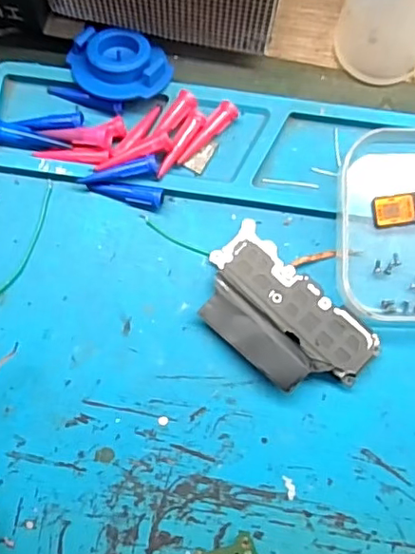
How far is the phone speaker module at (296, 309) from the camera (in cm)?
19.5
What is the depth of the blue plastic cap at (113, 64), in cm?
20.4
